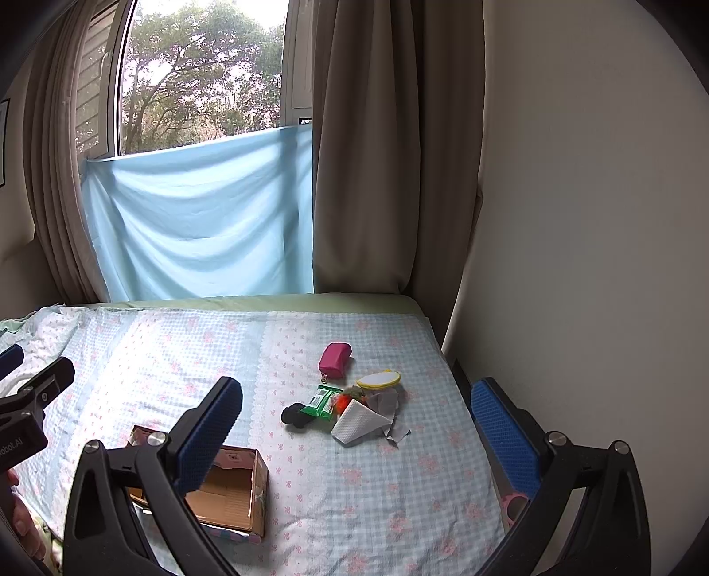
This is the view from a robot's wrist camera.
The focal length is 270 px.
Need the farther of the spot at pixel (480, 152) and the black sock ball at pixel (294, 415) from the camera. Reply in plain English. The spot at pixel (480, 152) is further away.
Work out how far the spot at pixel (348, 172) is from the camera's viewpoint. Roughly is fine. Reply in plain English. 32 in.
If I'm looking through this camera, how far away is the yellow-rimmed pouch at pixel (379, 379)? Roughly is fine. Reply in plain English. The camera is 26 in from the yellow-rimmed pouch at pixel (379, 379).
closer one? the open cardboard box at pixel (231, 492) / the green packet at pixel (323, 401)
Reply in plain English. The open cardboard box, by the look of it.
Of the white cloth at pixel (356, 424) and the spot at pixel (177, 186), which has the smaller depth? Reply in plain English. It looks like the white cloth at pixel (356, 424) is nearer.
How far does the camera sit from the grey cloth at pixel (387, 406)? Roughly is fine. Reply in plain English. It's roughly 24 in from the lens.
